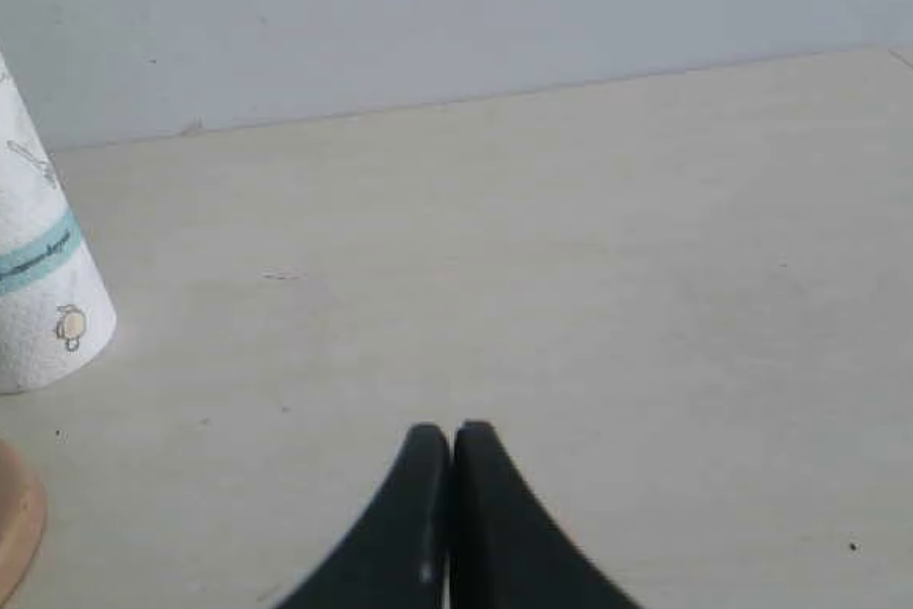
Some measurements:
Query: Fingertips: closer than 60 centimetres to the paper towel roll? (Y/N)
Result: Y
